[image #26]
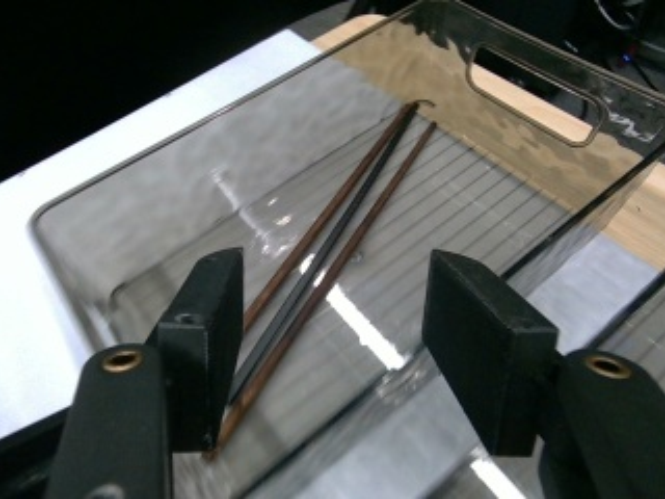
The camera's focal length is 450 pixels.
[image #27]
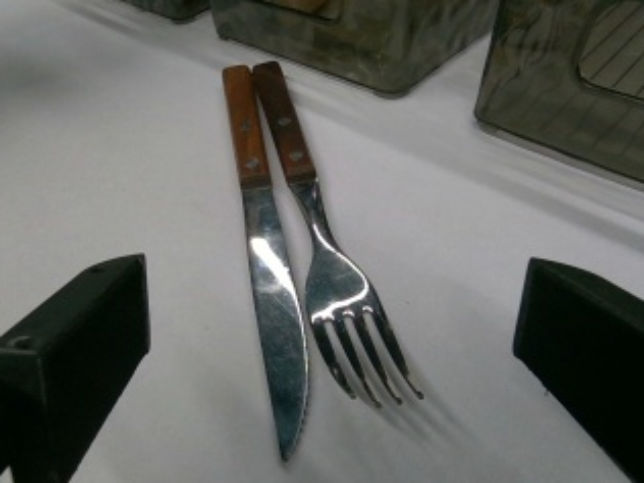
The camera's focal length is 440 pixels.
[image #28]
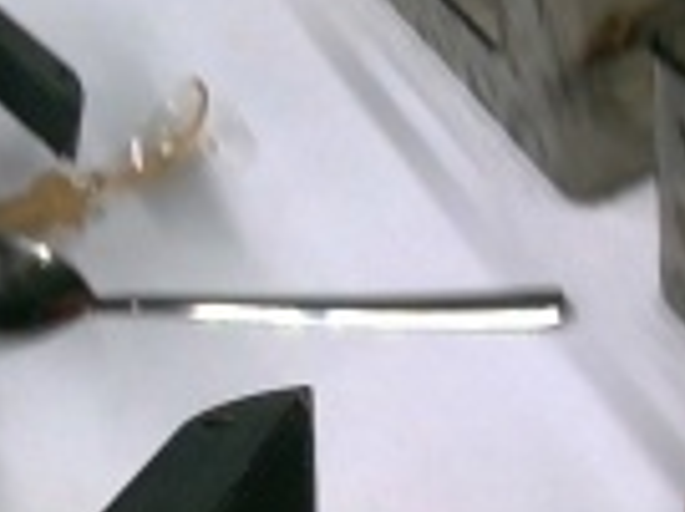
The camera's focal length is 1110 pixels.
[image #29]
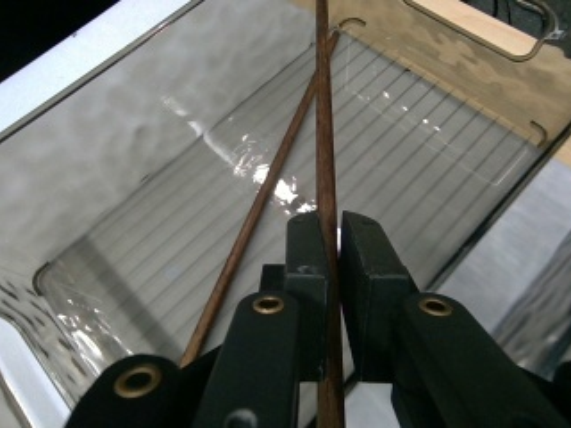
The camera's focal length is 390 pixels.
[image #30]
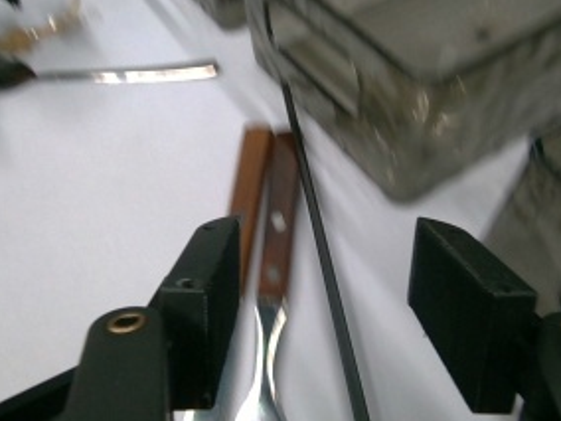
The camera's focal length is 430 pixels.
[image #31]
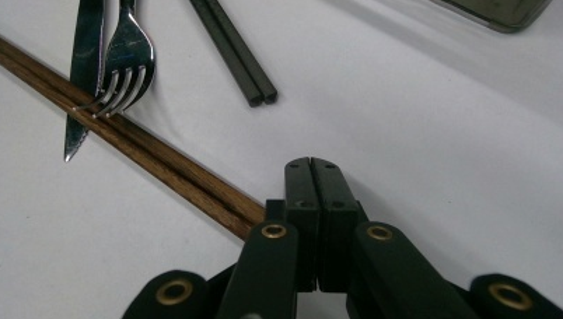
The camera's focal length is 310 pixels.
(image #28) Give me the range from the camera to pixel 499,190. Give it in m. The depth is 0.32 metres.
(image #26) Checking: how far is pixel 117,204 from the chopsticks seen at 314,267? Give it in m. Somewhere around 0.11 metres.
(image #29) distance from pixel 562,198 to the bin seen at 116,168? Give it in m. It's about 0.23 metres.
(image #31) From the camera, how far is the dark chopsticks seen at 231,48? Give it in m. The camera is 0.14 metres from the dark chopsticks seen at 231,48.
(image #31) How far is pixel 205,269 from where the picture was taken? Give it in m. 0.09 metres.
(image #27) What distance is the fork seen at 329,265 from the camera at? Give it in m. I'd estimate 0.16 metres.
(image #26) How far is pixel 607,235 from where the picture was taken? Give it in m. The camera is 0.26 metres from pixel 607,235.
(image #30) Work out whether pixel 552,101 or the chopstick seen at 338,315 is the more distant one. Pixel 552,101 is the more distant one.
